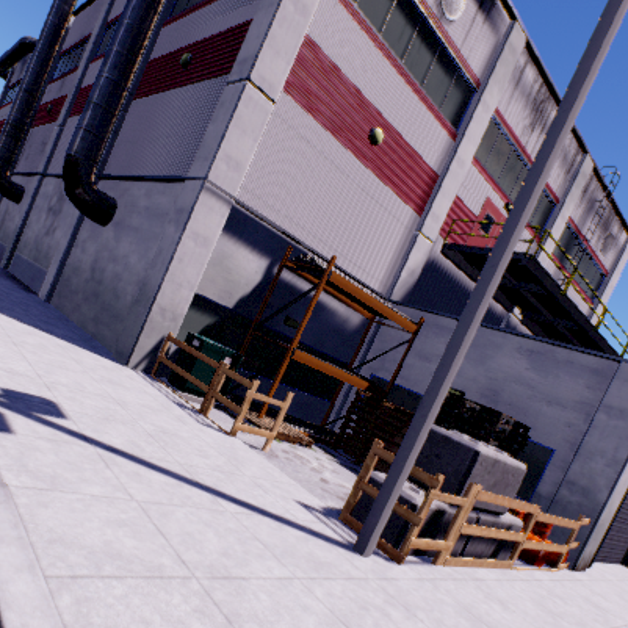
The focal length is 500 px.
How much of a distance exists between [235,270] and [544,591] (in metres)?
9.77

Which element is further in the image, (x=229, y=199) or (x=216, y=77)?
(x=216, y=77)

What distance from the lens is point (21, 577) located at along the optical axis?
9.11ft

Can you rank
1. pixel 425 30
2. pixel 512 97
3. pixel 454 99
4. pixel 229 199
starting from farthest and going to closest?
1. pixel 512 97
2. pixel 454 99
3. pixel 425 30
4. pixel 229 199

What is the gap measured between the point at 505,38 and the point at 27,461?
19.6 m

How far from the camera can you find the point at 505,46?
18518 millimetres

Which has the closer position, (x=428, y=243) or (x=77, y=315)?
(x=77, y=315)

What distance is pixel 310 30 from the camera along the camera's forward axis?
13539mm

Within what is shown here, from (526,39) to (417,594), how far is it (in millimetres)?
19271

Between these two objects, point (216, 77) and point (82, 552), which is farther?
point (216, 77)

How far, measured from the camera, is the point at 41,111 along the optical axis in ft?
95.2

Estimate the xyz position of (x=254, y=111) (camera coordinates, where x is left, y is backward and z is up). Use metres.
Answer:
(1.52, -12.68, 4.81)

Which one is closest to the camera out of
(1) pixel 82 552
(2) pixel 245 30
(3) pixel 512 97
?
(1) pixel 82 552

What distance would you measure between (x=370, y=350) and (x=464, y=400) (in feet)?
18.0

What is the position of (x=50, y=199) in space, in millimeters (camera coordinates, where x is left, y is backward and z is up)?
(11804, -21822, 5052)

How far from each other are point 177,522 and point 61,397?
11.3 ft

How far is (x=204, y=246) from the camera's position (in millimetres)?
12505

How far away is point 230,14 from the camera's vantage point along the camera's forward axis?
14.8 metres

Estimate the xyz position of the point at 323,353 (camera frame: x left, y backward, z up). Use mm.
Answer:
(-240, -16610, -1361)

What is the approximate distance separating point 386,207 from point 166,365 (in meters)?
8.93

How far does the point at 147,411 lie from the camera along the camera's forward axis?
27.7ft

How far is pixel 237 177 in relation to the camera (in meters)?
12.7

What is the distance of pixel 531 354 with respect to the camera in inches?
558
